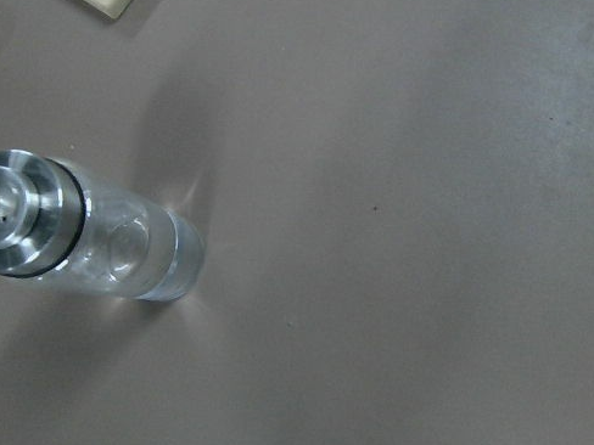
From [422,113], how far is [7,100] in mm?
307

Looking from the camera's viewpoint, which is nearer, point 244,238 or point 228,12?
point 244,238

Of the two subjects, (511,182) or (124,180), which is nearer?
(511,182)

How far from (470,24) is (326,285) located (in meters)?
0.204

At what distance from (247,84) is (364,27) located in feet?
0.301

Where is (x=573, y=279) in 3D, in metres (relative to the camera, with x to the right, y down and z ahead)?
(0.175, 0.036, 0.348)

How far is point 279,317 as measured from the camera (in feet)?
1.232

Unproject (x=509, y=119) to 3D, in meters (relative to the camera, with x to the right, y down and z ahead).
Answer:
(0.142, -0.069, 0.369)

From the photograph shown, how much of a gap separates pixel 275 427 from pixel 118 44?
296 millimetres

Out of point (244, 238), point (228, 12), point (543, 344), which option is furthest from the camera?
point (228, 12)

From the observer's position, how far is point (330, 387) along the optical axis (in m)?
0.364

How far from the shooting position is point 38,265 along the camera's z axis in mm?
237

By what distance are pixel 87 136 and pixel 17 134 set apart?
2.16 inches

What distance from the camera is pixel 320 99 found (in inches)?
15.45

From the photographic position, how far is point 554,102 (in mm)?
366

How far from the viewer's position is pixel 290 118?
1.293ft

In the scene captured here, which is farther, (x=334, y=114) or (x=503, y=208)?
(x=334, y=114)

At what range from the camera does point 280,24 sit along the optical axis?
1.330 feet

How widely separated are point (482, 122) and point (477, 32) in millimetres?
64

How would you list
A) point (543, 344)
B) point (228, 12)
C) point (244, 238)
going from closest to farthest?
1. point (543, 344)
2. point (244, 238)
3. point (228, 12)

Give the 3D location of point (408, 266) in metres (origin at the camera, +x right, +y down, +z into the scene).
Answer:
(0.073, 0.029, 0.366)

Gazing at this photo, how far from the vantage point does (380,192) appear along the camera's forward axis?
37.6cm

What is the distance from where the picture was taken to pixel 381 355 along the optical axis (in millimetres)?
361
